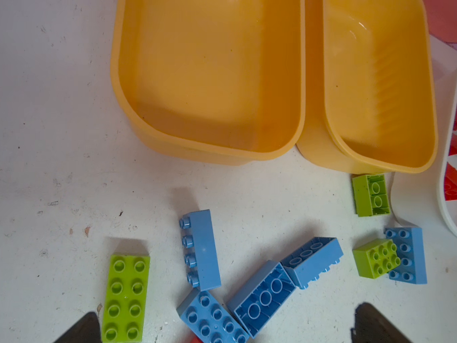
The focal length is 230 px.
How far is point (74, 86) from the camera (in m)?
0.21
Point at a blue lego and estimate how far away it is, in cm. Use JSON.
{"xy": [201, 259], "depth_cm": 19.4}
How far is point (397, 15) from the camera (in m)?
0.30
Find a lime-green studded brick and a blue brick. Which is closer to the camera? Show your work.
Lime-green studded brick: at (123, 322), depth ≈ 18.1 cm
Blue brick: at (259, 298), depth ≈ 21.5 cm
Compare the depths: 18.1 < 21.5
Closer to the camera: lime-green studded brick
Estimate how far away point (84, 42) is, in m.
0.22
